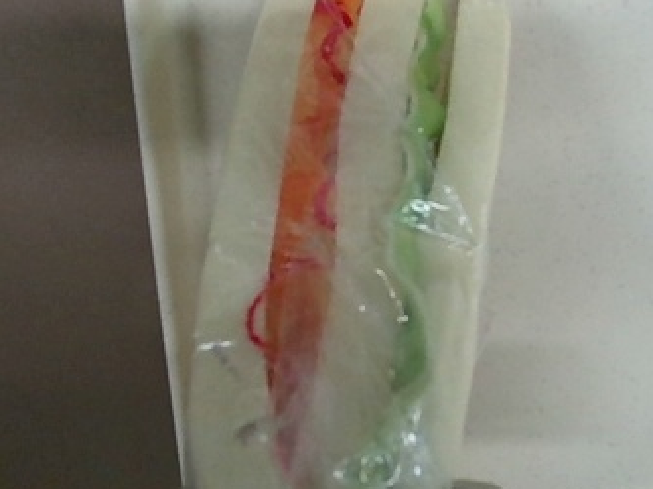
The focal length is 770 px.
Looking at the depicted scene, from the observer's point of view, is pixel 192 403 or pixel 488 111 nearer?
pixel 192 403

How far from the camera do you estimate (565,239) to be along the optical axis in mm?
186

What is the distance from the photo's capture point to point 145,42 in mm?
188

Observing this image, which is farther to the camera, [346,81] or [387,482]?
[346,81]

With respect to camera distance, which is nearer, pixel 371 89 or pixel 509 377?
pixel 371 89

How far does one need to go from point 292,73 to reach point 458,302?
0.058 meters

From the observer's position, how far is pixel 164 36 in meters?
0.186

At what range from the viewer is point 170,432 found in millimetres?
230

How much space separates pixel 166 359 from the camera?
22.2 cm

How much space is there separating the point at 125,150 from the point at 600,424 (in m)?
0.145

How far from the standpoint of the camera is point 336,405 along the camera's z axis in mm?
106

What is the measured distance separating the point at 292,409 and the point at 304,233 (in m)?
0.028

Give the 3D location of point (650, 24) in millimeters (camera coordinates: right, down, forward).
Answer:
(74, -51, 164)

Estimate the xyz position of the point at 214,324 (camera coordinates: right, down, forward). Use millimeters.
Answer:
(-16, 12, 119)

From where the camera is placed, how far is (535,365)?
0.656 ft

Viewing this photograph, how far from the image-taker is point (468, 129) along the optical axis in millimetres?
136

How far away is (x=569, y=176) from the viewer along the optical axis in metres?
0.180

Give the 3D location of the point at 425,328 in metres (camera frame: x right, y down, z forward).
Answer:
(0.015, 0.012, 0.113)

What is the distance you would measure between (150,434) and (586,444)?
4.85 inches

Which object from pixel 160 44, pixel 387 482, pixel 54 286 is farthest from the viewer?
pixel 54 286

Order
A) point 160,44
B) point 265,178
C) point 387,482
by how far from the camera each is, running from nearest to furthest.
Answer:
1. point 387,482
2. point 265,178
3. point 160,44

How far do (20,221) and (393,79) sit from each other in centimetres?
12.0

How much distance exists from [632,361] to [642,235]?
0.117 feet
